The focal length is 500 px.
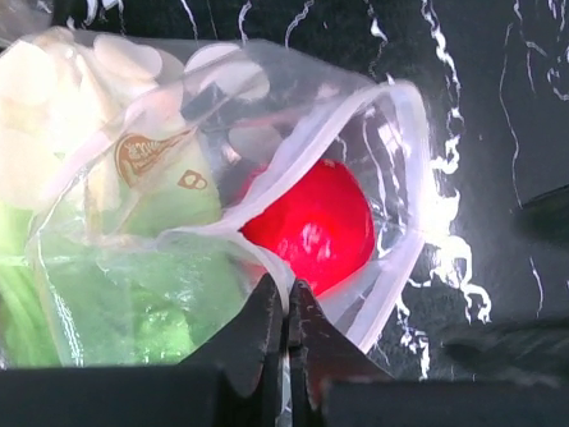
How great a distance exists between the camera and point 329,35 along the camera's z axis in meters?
0.286

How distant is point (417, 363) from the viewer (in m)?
0.336

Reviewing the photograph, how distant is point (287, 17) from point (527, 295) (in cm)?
24.7

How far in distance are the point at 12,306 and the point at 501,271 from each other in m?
0.292

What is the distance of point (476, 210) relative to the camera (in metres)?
0.325

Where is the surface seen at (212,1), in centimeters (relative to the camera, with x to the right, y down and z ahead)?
(-3.8, -11.4, 27.0)

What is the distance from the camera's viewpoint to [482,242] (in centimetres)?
33.0

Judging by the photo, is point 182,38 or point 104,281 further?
point 182,38

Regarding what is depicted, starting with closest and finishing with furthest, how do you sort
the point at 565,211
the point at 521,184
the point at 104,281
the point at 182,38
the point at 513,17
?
the point at 565,211, the point at 104,281, the point at 182,38, the point at 513,17, the point at 521,184

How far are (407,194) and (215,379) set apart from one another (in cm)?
29.1

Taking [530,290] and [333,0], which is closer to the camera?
[333,0]

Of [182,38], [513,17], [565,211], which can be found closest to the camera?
[565,211]

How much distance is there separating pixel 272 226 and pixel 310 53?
0.382 feet

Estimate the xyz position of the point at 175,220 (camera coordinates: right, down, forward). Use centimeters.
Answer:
(-4.5, 0.3, 21.0)

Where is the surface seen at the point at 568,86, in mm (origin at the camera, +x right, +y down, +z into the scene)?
(186, -83, 322)

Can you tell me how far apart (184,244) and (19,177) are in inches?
2.86

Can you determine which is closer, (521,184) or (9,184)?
(9,184)

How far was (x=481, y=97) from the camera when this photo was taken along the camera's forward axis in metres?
0.312

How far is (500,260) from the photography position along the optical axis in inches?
13.20

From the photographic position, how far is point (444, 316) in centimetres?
33.4

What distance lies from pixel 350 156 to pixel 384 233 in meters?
0.053

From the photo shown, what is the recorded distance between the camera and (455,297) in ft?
1.093

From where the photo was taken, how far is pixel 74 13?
258 mm
